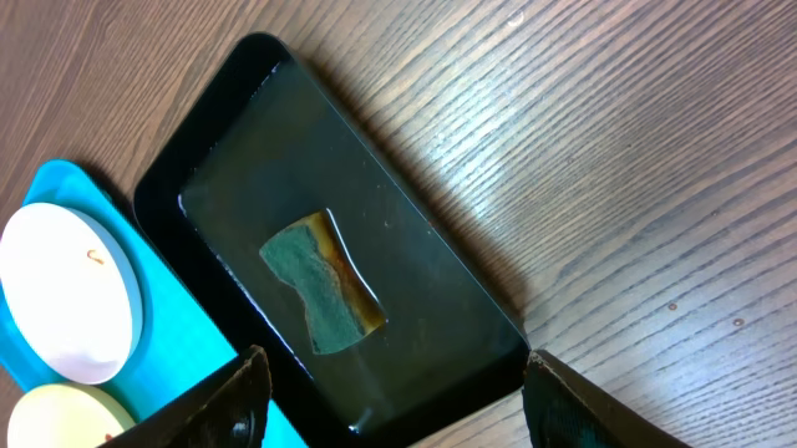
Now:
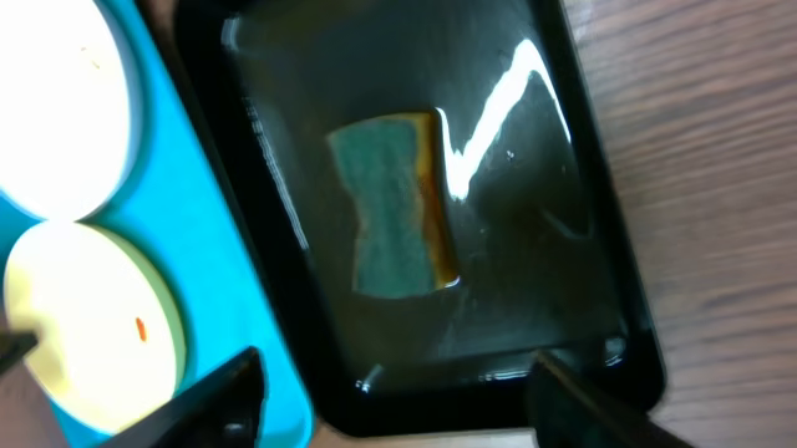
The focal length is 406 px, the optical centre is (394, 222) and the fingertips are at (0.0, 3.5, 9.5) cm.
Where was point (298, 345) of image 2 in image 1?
[291, 410]
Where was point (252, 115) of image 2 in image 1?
[213, 252]
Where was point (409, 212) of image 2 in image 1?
[328, 284]
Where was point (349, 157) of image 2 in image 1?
[276, 261]
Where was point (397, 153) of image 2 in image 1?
[303, 248]
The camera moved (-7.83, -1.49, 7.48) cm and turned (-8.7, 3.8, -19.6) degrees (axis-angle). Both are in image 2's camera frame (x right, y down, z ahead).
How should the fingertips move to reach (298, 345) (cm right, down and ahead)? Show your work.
Match in image 1: (291, 410)
Lens distortion: small
Without the rotation = (291, 410) rotated by (8.7, -3.8, 19.6) degrees = (222, 296)
Disparity in x = 222 − 298 = -76 px
Pixels from centre = 222 − 394 = -172 px
Depth = (focal length × move right − pixels from centre × move ahead) / disparity = (406 × (-7.83) − (-172) × 7.48) / (-76) = (-3178.98 − (-1286.56)) / (-76) = -1892.42 / (-76) = 24.9 cm
Right of the camera = (x − centre x) × depth / focal length = (298 − 394) × 24.9 / 406 = -5.9 cm
Down from the camera = (y − centre y) × depth / focal length = (345 − 222) × 24.9 / 406 = 7.5 cm
Offset = (right, down, depth) − fingertips = (-5.9, 7.5, 24.9) − (0.0, 3.5, 9.5) = (-5.9, 4.0, 15.4) cm
Between the fingers? no
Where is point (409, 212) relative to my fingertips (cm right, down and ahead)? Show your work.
Match in image 1: (328, 284)
Lens distortion: small
Without the rotation = (328, 284) rotated by (8.7, -3.8, 19.6) degrees = (294, 193)
Disparity in x = 294 − 409 = -115 px
Pixels from centre = 294 − 394 = -100 px
Depth = (focal length × move right − pixels from centre × move ahead) / disparity = (406 × (-7.83) − (-100) × 7.48) / (-115) = (-3178.98 − (-748)) / (-115) = -2430.98 / (-115) = 21.1 cm
Right of the camera = (x − centre x) × depth / focal length = (409 − 394) × 21.1 / 406 = 0.8 cm
Down from the camera = (y − centre y) × depth / focal length = (212 − 222) × 21.1 / 406 = -0.5 cm
Offset = (right, down, depth) − fingertips = (0.8, -0.5, 21.1) − (0.0, 3.5, 9.5) = (0.8, -4.0, 11.6) cm
Between the fingers? no
